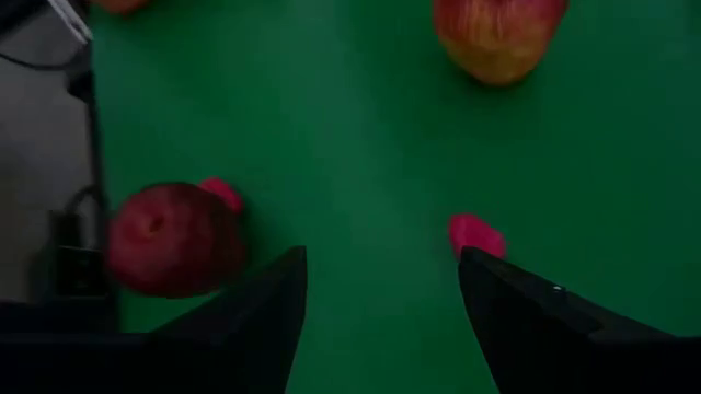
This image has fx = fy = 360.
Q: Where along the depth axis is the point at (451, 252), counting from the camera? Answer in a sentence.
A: The estimated depth of the point at (451, 252) from the camera is 0.229 m.
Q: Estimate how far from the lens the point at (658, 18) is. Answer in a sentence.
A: By my estimate, the point at (658, 18) is 0.235 m from the camera.
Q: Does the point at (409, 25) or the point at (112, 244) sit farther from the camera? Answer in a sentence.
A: Between the point at (409, 25) and the point at (112, 244), the greater distance from the camera belongs to the point at (409, 25).
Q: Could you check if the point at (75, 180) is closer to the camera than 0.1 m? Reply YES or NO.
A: NO.
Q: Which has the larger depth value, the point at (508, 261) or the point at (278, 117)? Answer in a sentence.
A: Of the point at (508, 261) and the point at (278, 117), the one farther from the camera is the point at (278, 117).
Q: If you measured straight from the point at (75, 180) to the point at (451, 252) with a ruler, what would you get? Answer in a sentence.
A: The distance separating the point at (75, 180) and the point at (451, 252) is roughly 0.373 m.
